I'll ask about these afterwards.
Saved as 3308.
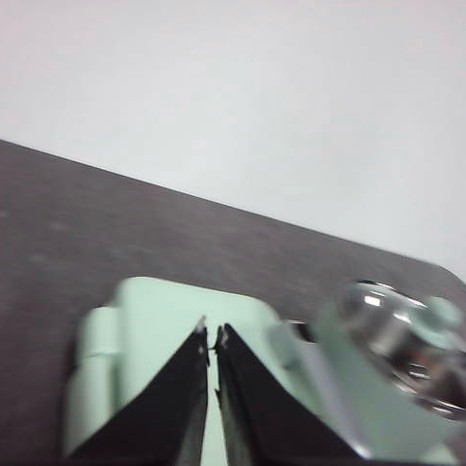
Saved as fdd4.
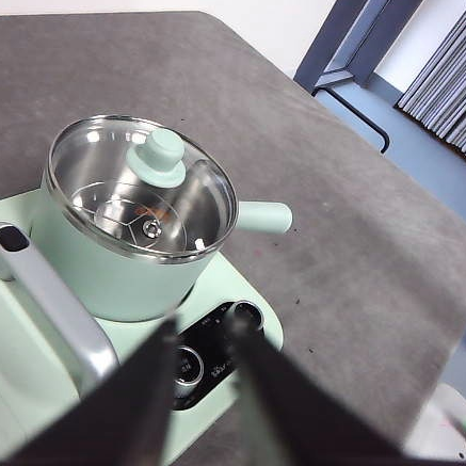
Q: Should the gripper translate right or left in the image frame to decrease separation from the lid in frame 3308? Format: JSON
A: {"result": "right"}
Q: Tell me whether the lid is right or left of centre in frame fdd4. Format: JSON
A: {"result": "left"}
